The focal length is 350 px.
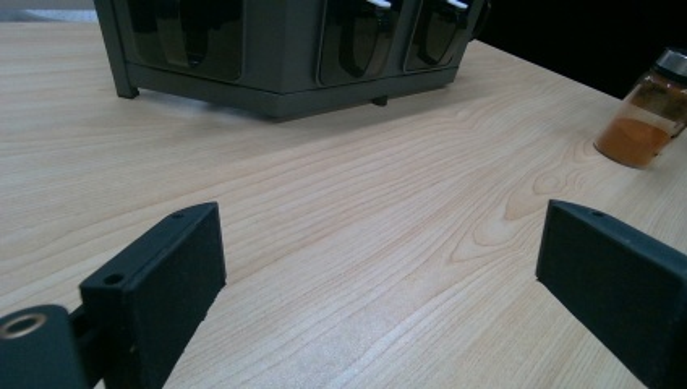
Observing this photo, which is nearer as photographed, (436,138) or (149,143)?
(149,143)

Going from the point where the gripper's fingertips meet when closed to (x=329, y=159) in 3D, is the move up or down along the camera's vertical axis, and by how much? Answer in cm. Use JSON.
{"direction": "up", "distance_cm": 3.5}

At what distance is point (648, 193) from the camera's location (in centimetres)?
32.1

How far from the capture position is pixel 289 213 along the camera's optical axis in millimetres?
220

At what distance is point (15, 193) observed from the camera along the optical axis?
0.193 meters

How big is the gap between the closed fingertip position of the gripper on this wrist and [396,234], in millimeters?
112

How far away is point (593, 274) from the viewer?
0.260 ft

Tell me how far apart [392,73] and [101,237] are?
286 mm

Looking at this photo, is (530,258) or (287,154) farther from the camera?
(287,154)

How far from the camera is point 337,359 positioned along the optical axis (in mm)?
153

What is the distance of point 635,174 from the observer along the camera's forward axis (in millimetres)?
348

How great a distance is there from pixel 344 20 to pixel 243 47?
0.262 ft

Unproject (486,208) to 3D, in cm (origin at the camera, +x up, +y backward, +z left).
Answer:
(-1.0, -26.0, -10.6)

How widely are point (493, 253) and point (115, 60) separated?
1.022 feet

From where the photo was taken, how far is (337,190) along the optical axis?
0.806 feet

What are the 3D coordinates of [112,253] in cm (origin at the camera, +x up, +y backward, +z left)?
(-2.9, -17.3, 11.5)

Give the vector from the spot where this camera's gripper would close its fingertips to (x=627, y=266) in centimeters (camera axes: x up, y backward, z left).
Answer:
(-0.7, 4.3, -4.8)

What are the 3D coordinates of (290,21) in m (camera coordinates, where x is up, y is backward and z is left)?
(0.122, -0.247, 0.037)

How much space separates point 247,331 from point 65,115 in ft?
0.742

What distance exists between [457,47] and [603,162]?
0.196 m

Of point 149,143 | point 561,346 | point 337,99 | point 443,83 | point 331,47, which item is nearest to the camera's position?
point 561,346

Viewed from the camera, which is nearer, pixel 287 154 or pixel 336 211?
pixel 336 211

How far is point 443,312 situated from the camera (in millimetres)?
182

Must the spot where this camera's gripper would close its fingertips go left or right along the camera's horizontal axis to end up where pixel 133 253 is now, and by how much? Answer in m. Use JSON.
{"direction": "left", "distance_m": 0.052}

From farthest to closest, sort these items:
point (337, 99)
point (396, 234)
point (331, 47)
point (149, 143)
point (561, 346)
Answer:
point (337, 99) → point (331, 47) → point (149, 143) → point (396, 234) → point (561, 346)

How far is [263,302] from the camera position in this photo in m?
0.169
